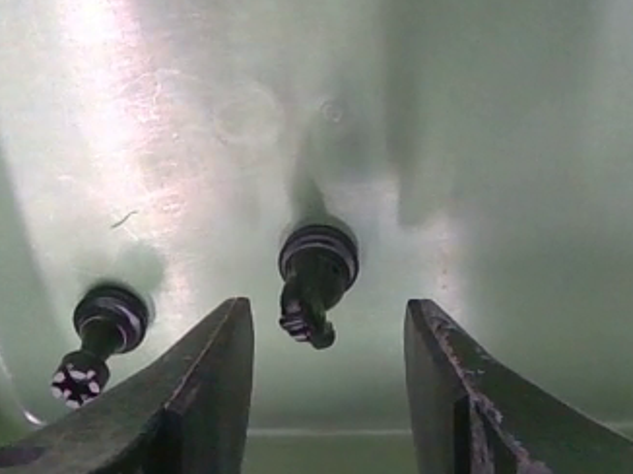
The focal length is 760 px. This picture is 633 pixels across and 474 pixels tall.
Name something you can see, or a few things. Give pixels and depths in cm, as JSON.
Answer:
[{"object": "tray floor", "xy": [480, 39], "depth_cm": 14.4}]

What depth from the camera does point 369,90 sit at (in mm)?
151

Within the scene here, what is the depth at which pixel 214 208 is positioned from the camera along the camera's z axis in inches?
6.65

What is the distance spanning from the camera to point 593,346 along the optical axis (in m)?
0.18

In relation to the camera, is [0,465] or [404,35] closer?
[0,465]

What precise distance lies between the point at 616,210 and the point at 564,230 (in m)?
0.01

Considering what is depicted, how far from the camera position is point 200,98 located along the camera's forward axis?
0.15 m

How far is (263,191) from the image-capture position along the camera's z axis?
16.5cm

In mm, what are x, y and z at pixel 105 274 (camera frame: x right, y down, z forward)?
(-50, 9, 181)

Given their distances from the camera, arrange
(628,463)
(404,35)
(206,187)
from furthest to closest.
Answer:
(206,187), (404,35), (628,463)

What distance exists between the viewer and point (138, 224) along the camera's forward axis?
0.17 metres

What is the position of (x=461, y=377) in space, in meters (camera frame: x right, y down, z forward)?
(0.019, 0.019, 0.101)

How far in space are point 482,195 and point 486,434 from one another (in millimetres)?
85

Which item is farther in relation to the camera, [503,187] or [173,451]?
[503,187]

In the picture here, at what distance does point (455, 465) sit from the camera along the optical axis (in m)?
0.09

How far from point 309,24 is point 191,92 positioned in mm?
28

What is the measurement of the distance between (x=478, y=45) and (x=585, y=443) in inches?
3.46

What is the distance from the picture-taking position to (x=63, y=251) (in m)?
0.18
